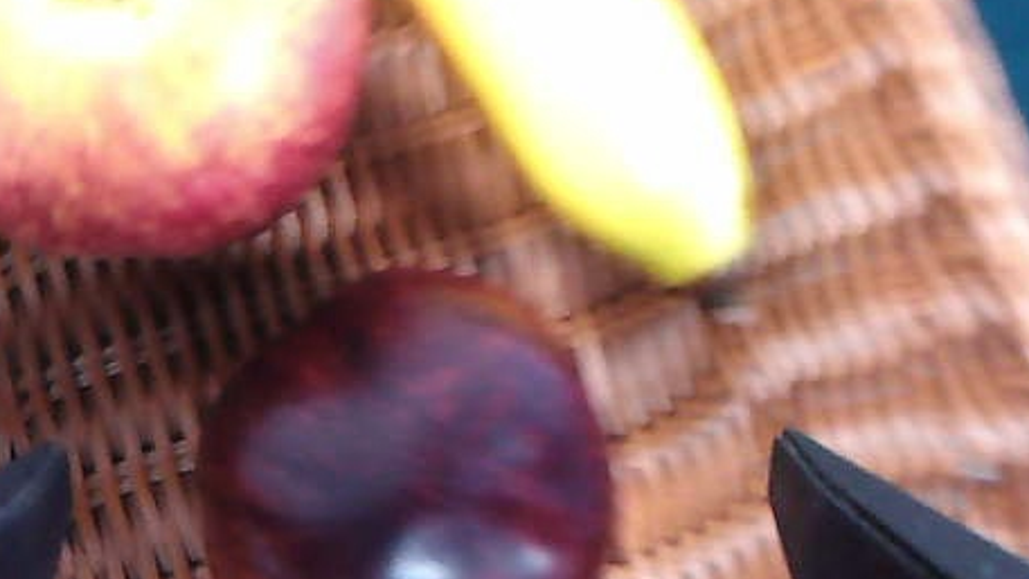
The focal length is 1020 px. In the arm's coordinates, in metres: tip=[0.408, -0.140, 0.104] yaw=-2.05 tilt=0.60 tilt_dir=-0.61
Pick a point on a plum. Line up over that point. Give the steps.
Plum: at (410, 480)
Spot straight below the gripper: (429, 465)
Error right in the picture ≈ -0.003 m
Error up in the picture ≈ -0.001 m
Picture right, in the arm's axes = (cos(yaw), sin(yaw)) = (cos(-2.05), sin(-2.05)) = (-0.461, -0.887)
Picture up, in the arm's axes = (-sin(yaw), cos(yaw)) = (0.887, -0.461)
Move = error right * picture right + error up * picture up = -0.003 * (-0.461, -0.887) + (-0.001) * (0.887, -0.461) = (0.000, 0.003) m
Target = tip + move = (0.408, -0.140) + (0.000, 0.003) = (0.408, -0.137) m
Length of the move = sqrt(0.000^2 + 0.003^2) = 0.003 m
Already lined up (within 0.02 m)? 0.003 < 0.02, so yes
